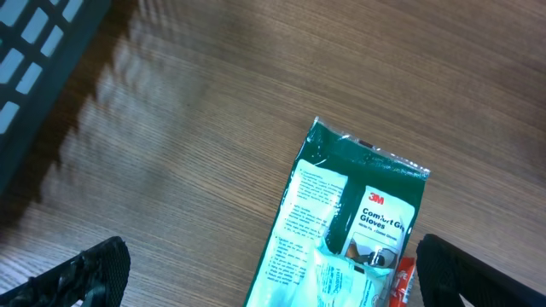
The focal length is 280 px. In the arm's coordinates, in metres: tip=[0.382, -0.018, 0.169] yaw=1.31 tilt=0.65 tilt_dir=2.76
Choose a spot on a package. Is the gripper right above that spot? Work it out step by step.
Package: pixel (353, 193)
Spot straight below the gripper: (256, 223)
Error right in the picture ≈ 0.093 m
Error up in the picture ≈ 0.030 m
Picture right, in the arm's axes = (cos(yaw), sin(yaw)) = (cos(1.31), sin(1.31)) = (0.258, 0.966)
Picture up, in the arm's axes = (-sin(yaw), cos(yaw)) = (-0.966, 0.258)
Move = error right × picture right + error up × picture up = 0.093 × (0.258, 0.966) + 0.030 × (-0.966, 0.258) = (-0.005, 0.098) m
Target = tip + move = (0.382, -0.018) + (-0.005, 0.098) = (0.377, 0.080) m
Distance to move = √((-0.005)² + 0.098²) = 0.098 m
Lined up (within 0.02 m)? 0.098 ≥ 0.02, so no
